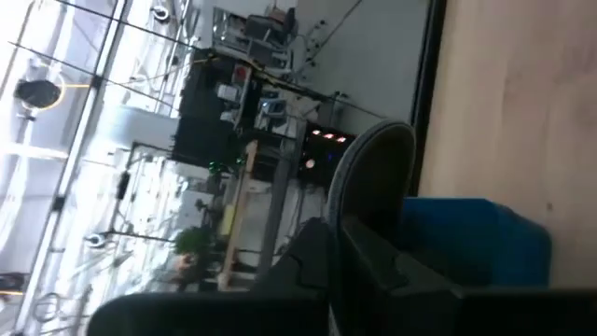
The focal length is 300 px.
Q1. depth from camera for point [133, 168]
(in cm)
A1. It's about 295.1 cm away.

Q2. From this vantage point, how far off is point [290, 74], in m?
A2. 4.296 m, roughly.

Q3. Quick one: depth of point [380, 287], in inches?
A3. It's about 2.4 in away.

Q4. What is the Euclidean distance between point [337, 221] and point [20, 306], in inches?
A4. It comes to 151.4 in.

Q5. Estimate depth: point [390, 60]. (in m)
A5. The camera is 2.388 m from point [390, 60].

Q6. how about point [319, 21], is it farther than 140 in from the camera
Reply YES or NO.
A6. YES

